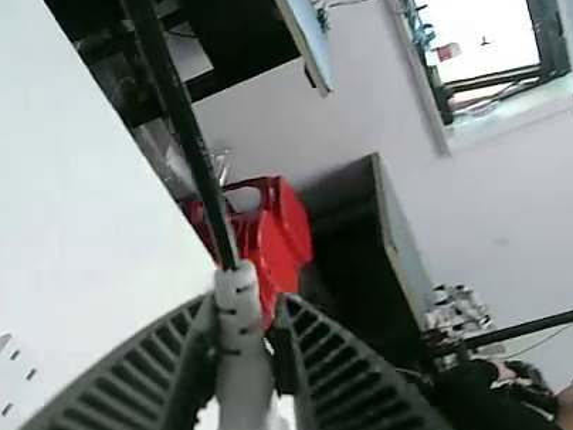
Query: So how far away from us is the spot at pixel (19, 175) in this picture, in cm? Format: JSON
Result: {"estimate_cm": 35.5}
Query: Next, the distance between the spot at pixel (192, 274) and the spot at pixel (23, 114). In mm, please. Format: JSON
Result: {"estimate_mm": 184}
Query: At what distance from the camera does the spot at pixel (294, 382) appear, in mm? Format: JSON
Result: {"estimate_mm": 105}
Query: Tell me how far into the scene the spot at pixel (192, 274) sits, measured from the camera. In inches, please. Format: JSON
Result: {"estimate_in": 19.8}
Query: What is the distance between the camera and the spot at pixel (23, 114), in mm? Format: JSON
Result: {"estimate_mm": 377}
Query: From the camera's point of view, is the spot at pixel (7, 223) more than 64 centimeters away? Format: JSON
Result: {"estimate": false}
